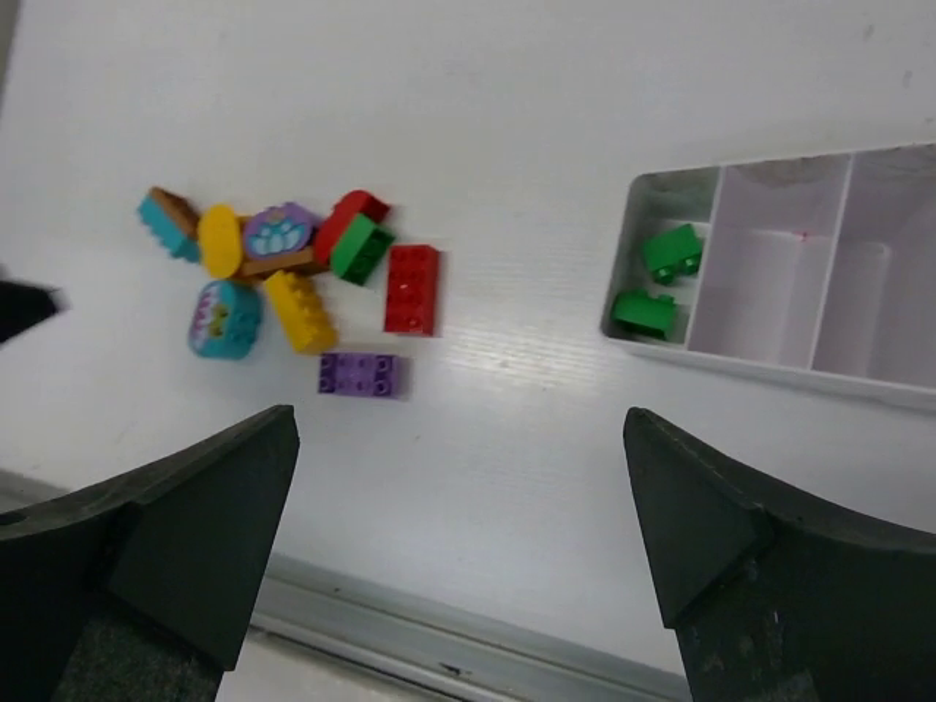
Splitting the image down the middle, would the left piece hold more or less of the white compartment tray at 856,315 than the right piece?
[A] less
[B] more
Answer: A
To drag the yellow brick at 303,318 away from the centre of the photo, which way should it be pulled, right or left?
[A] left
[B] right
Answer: A
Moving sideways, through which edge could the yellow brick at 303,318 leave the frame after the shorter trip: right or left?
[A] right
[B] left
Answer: B
